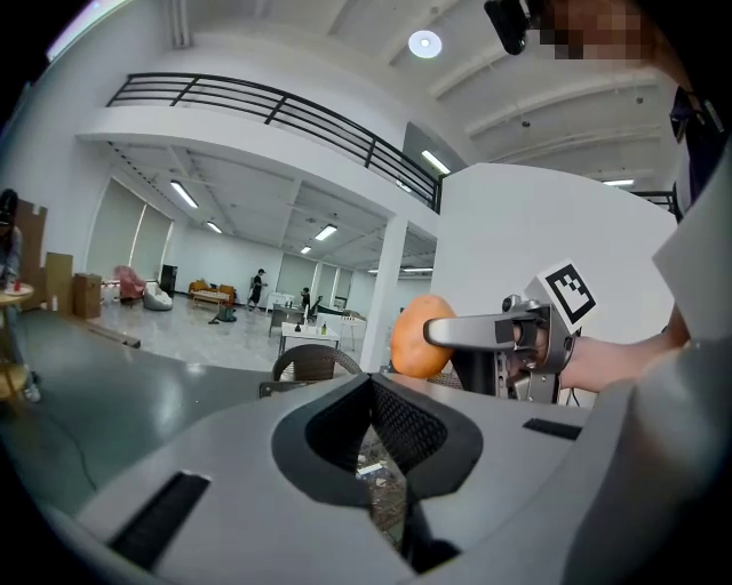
Which one is closer to the lens, point (511, 251) or point (281, 215), in this image?
point (511, 251)
Distance between point (271, 192) and point (281, 215) please
(in meters)
0.88 m
I'd like the distance from the camera to point (228, 213). (in meters)
3.44 m
